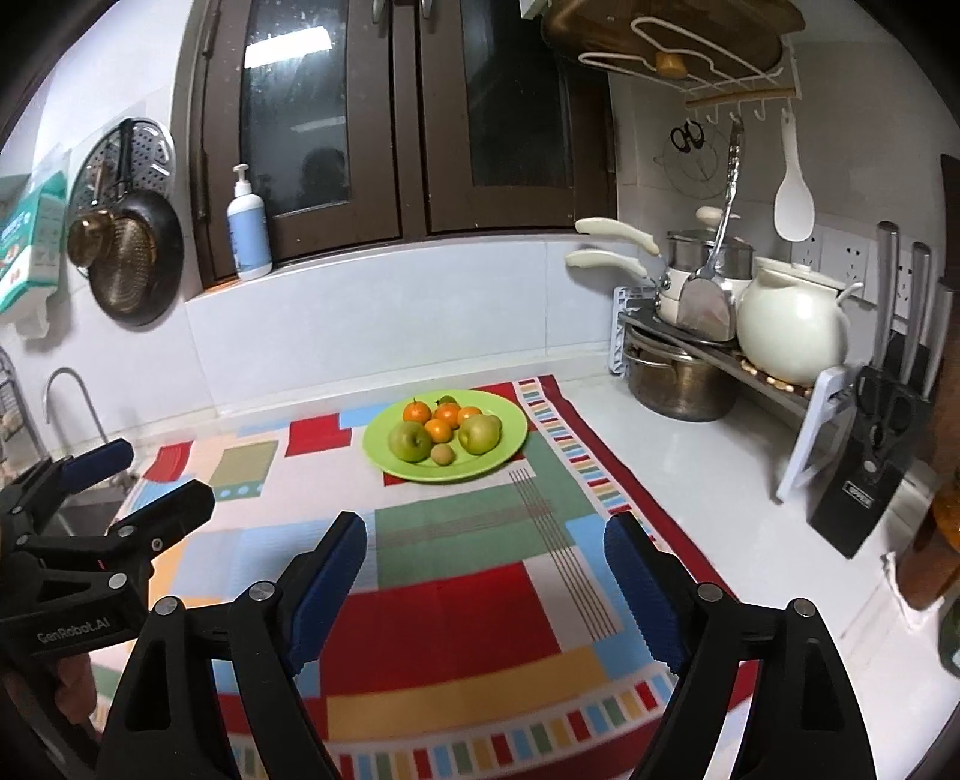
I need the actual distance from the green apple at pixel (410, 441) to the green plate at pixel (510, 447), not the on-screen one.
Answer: 12.2 centimeters
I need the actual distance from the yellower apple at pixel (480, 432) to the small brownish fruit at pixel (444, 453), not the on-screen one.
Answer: 5.0 centimeters
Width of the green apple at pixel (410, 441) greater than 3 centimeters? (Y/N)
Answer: Y
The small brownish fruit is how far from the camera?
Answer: 43.9 centimeters
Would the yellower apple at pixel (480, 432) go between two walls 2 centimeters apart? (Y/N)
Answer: N
